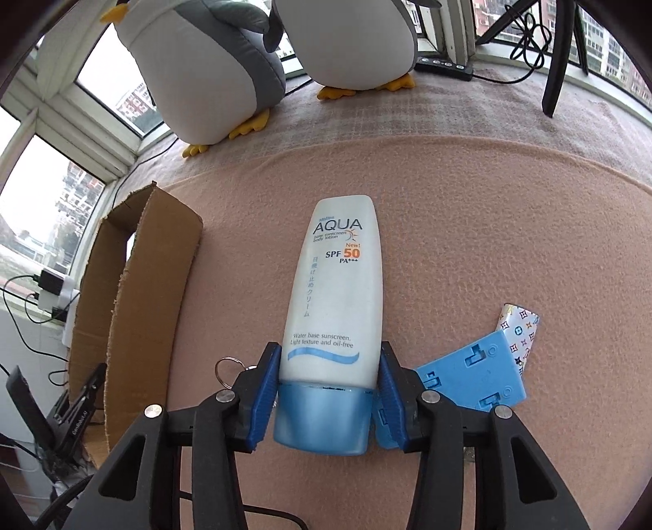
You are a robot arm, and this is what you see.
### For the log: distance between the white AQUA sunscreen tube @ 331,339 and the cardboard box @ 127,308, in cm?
Looks like 14.7 cm.

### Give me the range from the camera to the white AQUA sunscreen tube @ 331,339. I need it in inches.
3.8 in from the camera.

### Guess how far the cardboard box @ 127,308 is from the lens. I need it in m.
Maybe 0.135 m.

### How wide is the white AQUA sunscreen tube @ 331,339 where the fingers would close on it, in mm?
That'd be about 41 mm.

